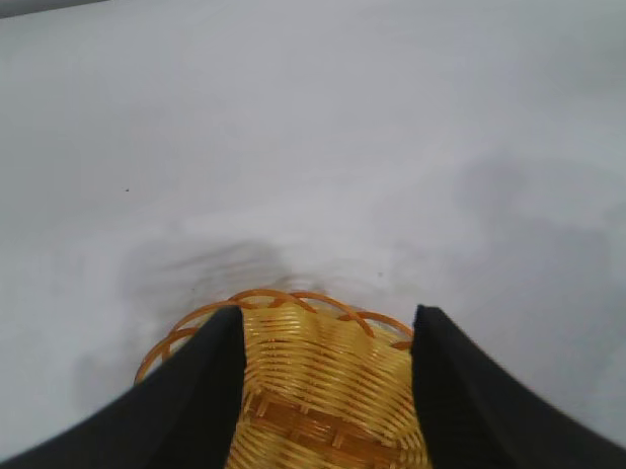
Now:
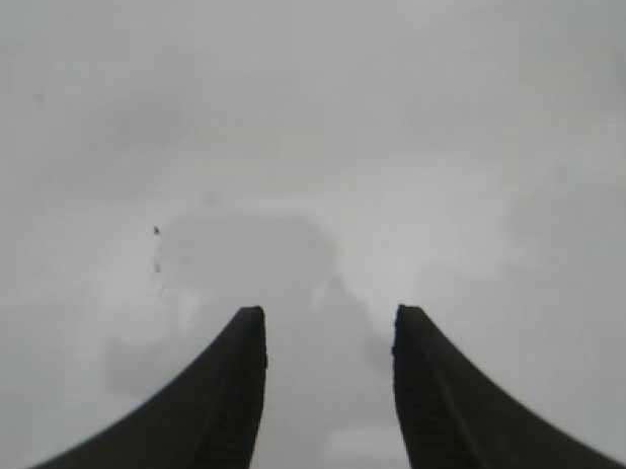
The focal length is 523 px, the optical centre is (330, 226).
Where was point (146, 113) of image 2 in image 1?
out of view
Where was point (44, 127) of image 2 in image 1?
out of view
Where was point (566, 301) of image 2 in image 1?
out of view
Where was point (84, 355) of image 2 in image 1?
out of view
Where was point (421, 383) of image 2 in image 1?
on the gripper
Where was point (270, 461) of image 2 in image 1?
out of view
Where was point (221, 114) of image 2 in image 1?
out of view
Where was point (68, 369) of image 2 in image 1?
out of view
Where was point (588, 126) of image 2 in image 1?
out of view
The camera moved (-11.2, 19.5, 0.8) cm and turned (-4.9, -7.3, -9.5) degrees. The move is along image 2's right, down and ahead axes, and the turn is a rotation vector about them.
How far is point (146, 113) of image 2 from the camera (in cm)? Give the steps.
In image 1: out of view, so can't triangulate
Estimated depth ≈ 28.6 cm
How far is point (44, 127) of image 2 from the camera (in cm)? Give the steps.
In image 1: out of view, so can't triangulate
Estimated depth ≈ 28.7 cm
